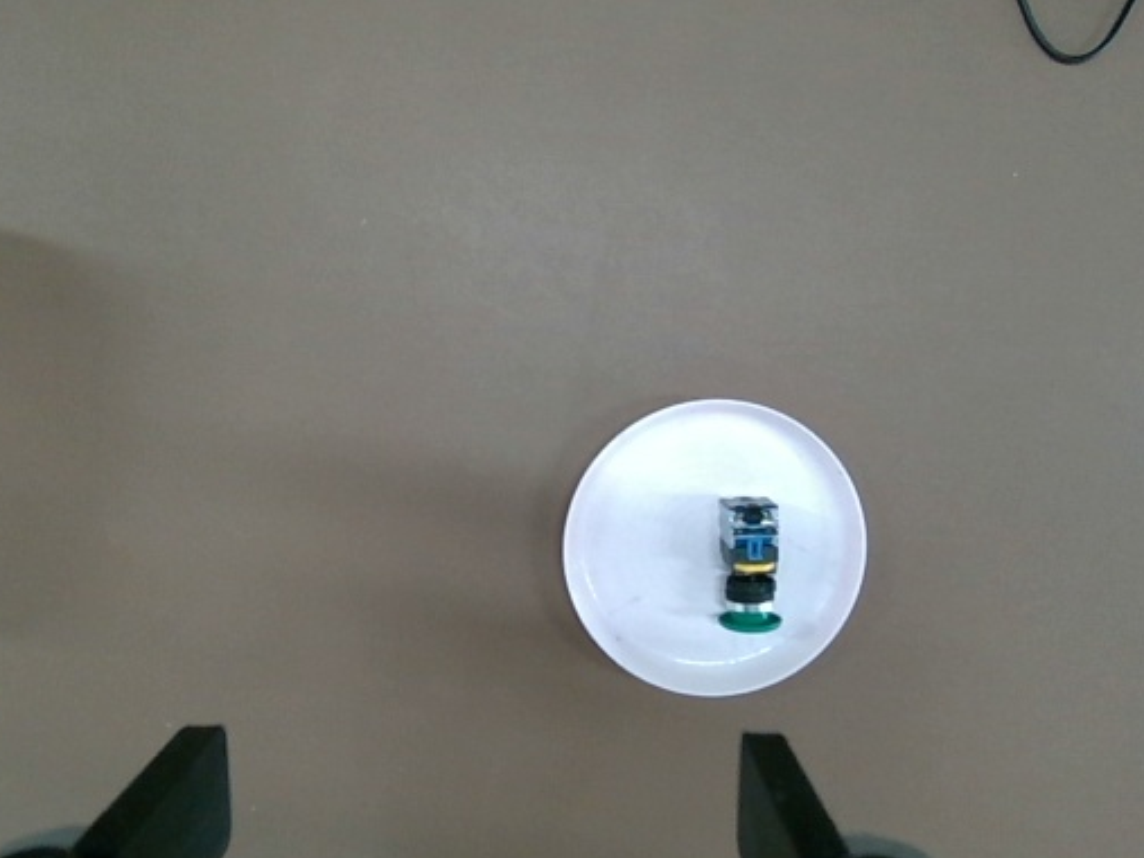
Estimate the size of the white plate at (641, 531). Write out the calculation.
Physical size ≈ 18.5 cm
Edge pixels: (565, 547), (865, 547)
Apparent size = 865 − 565 = 300 px
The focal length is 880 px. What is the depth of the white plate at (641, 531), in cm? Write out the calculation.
Depth = focal length × physical size ÷ apparent size = 880 × 18.5 ÷ 300 = 54.3 cm
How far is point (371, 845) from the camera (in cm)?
57.4
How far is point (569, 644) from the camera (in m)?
0.559
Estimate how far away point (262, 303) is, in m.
0.541
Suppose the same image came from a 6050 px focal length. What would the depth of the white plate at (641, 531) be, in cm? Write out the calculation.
Depth = focal length × physical size ÷ apparent size = 6050 × 18.5 ÷ 300 = 373.1 cm
